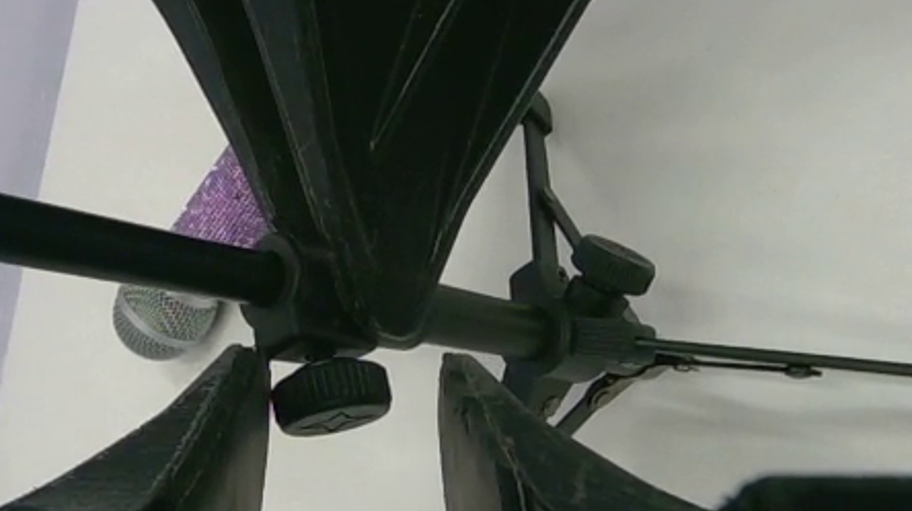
[request] In image pixels, stepping by dx = x of the microphone at column 161, row 325 minus x of the knob at column 331, row 397 moves you which way, left or right?
[reply] left
[request] Towing the microphone at column 161, row 325 and the knob at column 331, row 397 away from the lens together, is the microphone at column 161, row 325 the trailing one?
[reply] no
[request] If the knob at column 331, row 397 and the microphone at column 161, row 325 traded places in a tray, with the knob at column 331, row 397 moving to where the microphone at column 161, row 325 is, which way in the image would the knob at column 331, row 397 move, left or right?
[reply] left
[request] If depth is the z coordinate along the optical axis, pointing away from the lens, is the depth of the microphone at column 161, row 325 lower than that of the knob at column 331, row 397?
[reply] no
